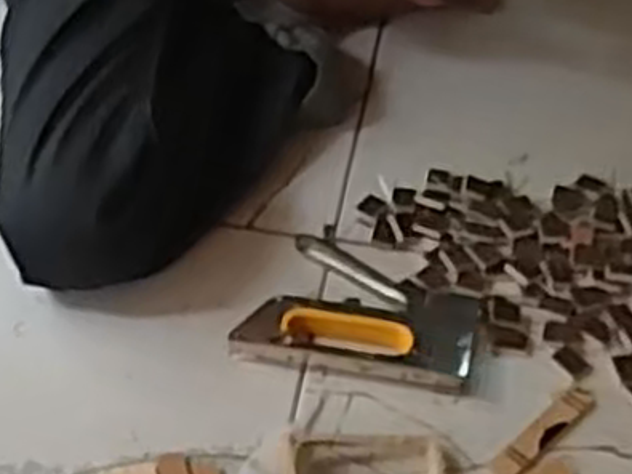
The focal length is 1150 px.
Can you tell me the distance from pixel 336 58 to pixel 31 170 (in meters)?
0.372

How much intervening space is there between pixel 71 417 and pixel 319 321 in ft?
0.641

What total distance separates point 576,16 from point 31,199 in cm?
59.1

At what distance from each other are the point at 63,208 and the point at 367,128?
323mm

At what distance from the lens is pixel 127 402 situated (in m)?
0.830

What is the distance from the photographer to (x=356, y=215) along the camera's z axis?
37.37 inches

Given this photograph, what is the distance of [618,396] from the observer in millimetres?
829

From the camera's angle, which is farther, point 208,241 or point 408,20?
point 408,20

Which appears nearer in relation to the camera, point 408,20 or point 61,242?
point 61,242

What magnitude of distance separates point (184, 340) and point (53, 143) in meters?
0.177

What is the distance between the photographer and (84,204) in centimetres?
78.8

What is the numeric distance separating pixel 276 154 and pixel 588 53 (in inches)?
12.89

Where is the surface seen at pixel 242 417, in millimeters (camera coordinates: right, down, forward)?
(-53, 129, 823)

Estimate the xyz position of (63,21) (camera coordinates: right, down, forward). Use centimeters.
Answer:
(-20.5, -17.5, 92.9)

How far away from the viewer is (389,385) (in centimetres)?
83.5

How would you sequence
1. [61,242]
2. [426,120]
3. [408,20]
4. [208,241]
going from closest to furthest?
1. [61,242]
2. [208,241]
3. [426,120]
4. [408,20]

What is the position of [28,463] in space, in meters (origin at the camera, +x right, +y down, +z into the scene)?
(-0.199, 0.157, 0.779)

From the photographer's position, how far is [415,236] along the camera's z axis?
3.064 feet

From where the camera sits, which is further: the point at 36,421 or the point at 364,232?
the point at 364,232

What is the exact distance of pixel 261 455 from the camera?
0.781 meters

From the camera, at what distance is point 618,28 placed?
1.133 metres

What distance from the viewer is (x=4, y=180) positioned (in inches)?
33.29

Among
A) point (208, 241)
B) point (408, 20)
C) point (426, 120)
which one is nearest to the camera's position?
point (208, 241)
